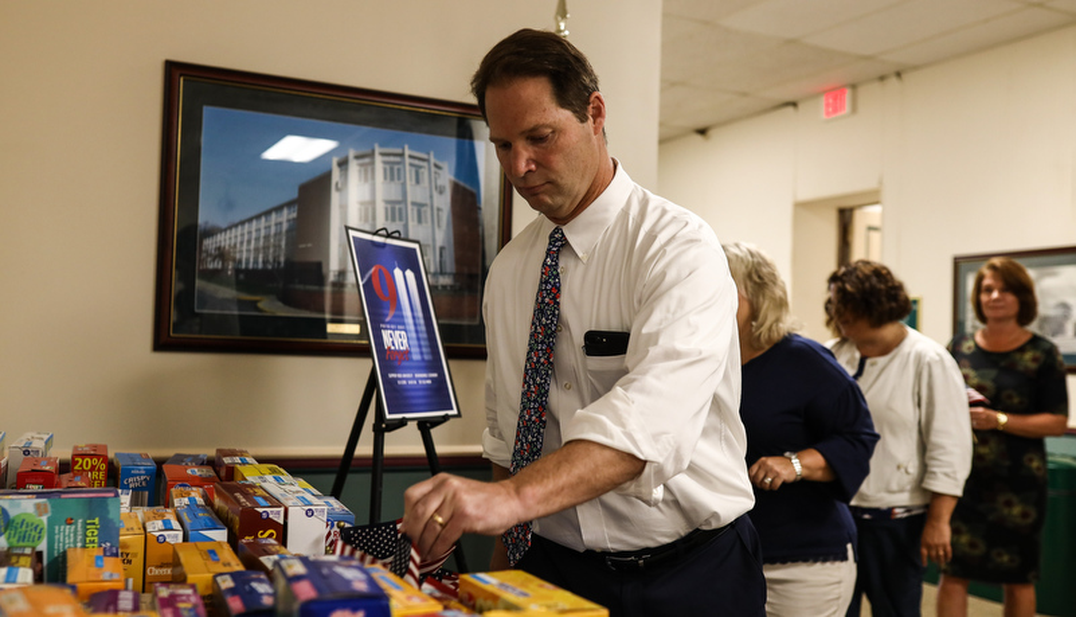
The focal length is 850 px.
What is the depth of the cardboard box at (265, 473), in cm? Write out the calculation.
Endpoints: (233, 475), (292, 477)
Physical size ≈ 12.9 cm
Size in the image = √((292 − 233)² + (477 − 475)²) = 59 px
Distance = focal length × physical size ÷ size in the image = 850 × 12.9 ÷ 59 = 185.8 cm
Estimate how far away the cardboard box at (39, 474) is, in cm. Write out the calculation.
Endpoints: (16, 473), (58, 473)
Physical size ≈ 8.5 cm
Size in the image = 58 − 16 = 42 px
Distance = focal length × physical size ÷ size in the image = 850 × 8.5 ÷ 42 = 172.0 cm
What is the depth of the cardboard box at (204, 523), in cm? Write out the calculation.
Endpoints: (176, 509), (227, 540)
Physical size ≈ 9.9 cm
Size in the image = √((227 − 176)² + (540 − 509)²) = 60 px
Distance = focal length × physical size ÷ size in the image = 850 × 9.9 ÷ 60 = 140.2 cm
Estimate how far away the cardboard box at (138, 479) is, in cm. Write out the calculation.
Endpoints: (135, 452), (135, 506)
Physical size ≈ 11.8 cm
Size in the image = 506 − 452 = 54 px
Distance = focal length × physical size ÷ size in the image = 850 × 11.8 ÷ 54 = 185.7 cm
